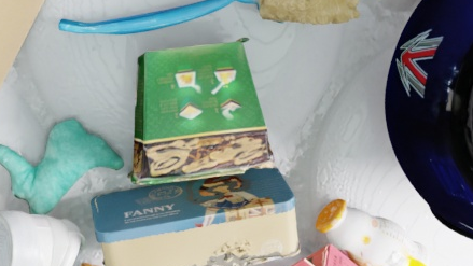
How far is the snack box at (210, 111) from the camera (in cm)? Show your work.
Opposite edges: (202, 45), (202, 179)
Physical size ≈ 10.9 cm
Apparent size = 179 - 45 = 134 px
Focal length ≈ 990 px
Distance = focal length × physical size / apparent size = 990 × 10.9 / 134 = 80.5 cm
